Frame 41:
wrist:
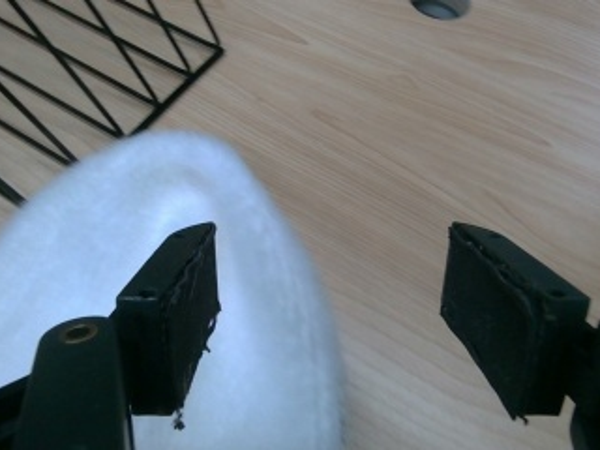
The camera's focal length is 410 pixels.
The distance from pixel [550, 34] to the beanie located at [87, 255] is 13.7 inches.
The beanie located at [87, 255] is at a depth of 7.3 inches.
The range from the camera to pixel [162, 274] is 3.0 inches.
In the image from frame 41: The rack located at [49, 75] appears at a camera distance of 10.4 inches.
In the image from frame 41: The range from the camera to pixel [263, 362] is 6.9 inches.
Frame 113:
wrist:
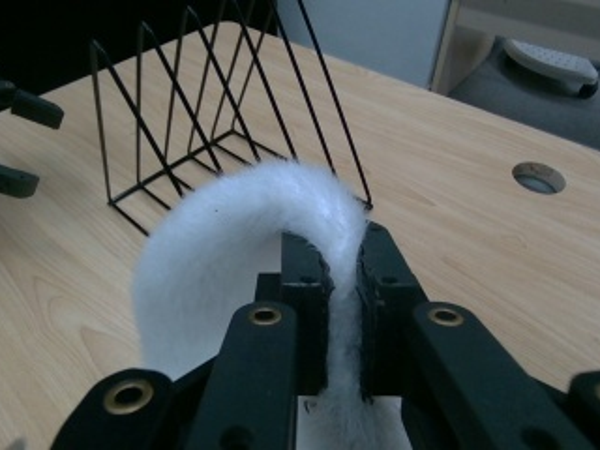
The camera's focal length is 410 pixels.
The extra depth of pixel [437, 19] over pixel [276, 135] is 35.8 inches.
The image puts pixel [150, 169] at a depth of 16.5 inches.
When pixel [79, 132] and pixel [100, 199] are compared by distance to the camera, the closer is pixel [100, 199].
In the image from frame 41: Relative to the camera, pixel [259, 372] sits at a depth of 6.9 inches.
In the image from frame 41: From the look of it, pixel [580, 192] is 9.6 inches from the camera.
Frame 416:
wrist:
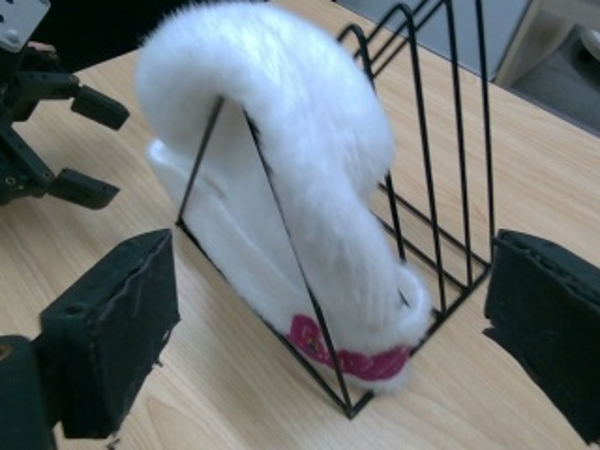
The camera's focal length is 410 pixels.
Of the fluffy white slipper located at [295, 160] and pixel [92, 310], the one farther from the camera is the fluffy white slipper located at [295, 160].
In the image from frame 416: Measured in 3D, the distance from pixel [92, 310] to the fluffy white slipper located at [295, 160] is 4.1 inches.
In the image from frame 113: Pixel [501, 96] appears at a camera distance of 65.1 inches.
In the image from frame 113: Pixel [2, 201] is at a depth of 15.4 inches.
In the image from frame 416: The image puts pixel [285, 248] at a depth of 8.3 inches.
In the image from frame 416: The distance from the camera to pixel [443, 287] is 11.0 inches.
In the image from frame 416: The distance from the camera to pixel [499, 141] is 16.0 inches.
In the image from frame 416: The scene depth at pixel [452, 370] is 10.4 inches.
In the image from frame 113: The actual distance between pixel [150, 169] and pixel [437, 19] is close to 51.1 inches.
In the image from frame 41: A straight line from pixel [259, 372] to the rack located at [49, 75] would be 9.2 inches long.
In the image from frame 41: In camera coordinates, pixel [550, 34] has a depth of 12.1 inches.
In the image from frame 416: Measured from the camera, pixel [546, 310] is 3.1 inches away.
